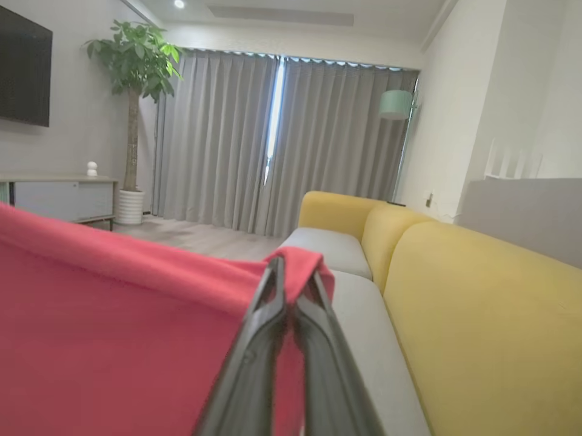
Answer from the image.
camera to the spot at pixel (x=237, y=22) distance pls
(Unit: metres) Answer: Depth: 3.46 meters.
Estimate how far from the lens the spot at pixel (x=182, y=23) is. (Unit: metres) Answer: 3.57 meters or so.
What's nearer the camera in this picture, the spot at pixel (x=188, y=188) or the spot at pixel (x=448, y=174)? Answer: Going with the spot at pixel (x=448, y=174).
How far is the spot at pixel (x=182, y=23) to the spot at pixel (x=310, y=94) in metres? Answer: roughly 1.73 meters
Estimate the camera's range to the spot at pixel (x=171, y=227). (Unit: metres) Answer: It's 3.35 meters away.
